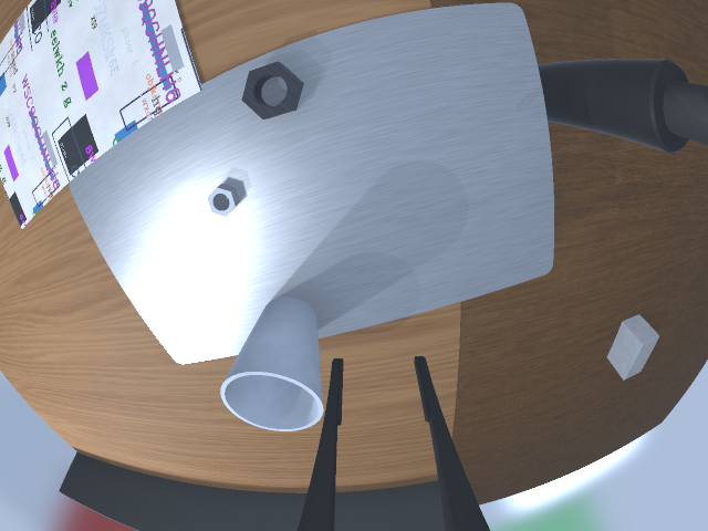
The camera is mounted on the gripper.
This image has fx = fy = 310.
<question>Could you estimate how far the cup at 280,356 is from the camera? Give it in millimetres.</question>
<answer>From the lens, the cup at 280,356 is about 176 mm away.</answer>
<question>How much distance separates the camera from the nut at 217,204? Give it in millimetres.</question>
<answer>The depth at the nut at 217,204 is 200 mm.</answer>
<question>Tell me the distance between the camera and the surface at 139,191. Give it in millimetres.</question>
<answer>The surface at 139,191 appears at a camera distance of 196 mm.</answer>
<question>Estimate the camera's range to the surface at 44,258. Give it in millimetres.</question>
<answer>The surface at 44,258 lies at roughly 223 mm from the camera.</answer>
<question>From the camera's point of view, how much farther is the surface at 110,239 than the surface at 433,38? Give it in millimetres.</question>
<answer>Measured from the camera, the surface at 110,239 sits behind the surface at 433,38 by 62 mm.</answer>
